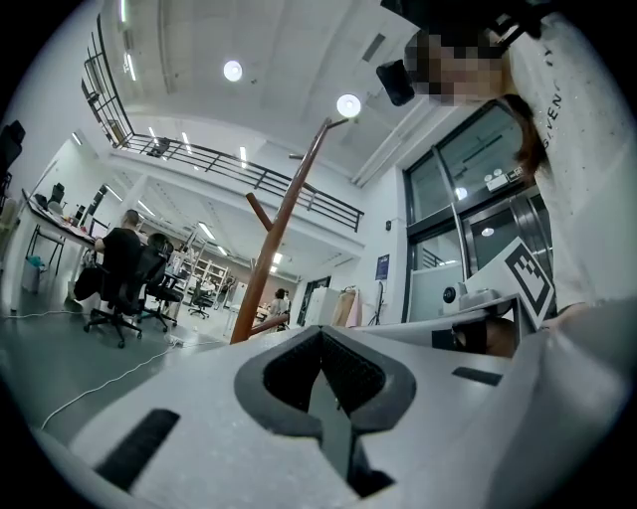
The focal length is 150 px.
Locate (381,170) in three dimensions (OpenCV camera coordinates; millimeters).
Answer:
(1685, -2247, 3587)

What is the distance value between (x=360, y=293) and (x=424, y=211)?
207.3cm

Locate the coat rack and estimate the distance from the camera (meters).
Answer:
(284, 214), 0.332 meters

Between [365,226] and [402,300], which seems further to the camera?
[365,226]

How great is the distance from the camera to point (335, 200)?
12.143 ft

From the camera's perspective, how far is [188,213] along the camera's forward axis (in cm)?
346.9

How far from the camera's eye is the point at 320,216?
331.4cm

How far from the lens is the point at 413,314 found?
1996mm

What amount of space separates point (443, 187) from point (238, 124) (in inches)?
212.09

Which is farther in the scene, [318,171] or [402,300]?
[318,171]

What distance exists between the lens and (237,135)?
3308 mm

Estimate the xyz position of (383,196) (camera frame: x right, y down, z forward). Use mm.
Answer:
(1527, -1358, 3279)

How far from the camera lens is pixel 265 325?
28.1cm

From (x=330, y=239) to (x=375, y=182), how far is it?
88.15 inches

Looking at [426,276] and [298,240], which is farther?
[298,240]

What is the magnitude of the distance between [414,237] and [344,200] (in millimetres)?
2067

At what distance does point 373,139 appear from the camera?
3.103 metres

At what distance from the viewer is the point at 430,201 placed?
96.58 inches
